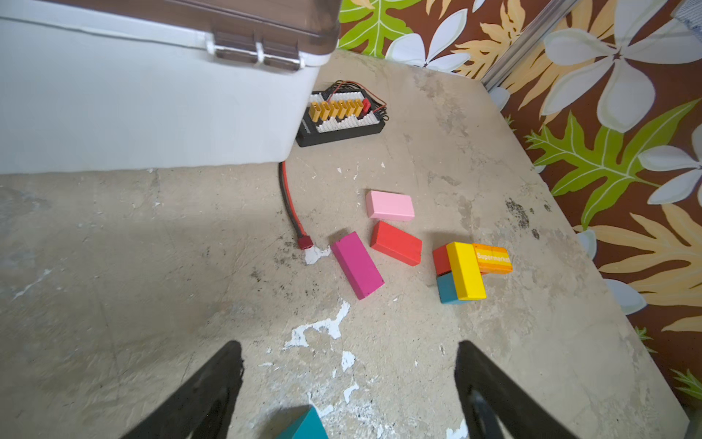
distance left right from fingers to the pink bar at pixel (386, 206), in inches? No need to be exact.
right: 2 inches
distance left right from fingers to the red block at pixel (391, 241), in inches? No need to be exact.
right: 2 inches
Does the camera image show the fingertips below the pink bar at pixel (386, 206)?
yes
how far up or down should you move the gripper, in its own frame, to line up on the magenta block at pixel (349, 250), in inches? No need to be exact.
down: 2 inches
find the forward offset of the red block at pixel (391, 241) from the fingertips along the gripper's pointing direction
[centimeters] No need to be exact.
about 18 centimeters
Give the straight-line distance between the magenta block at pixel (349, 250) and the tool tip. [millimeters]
about 162 millimeters
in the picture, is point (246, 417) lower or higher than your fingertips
lower
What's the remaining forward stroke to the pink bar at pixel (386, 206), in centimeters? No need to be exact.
about 21 centimeters
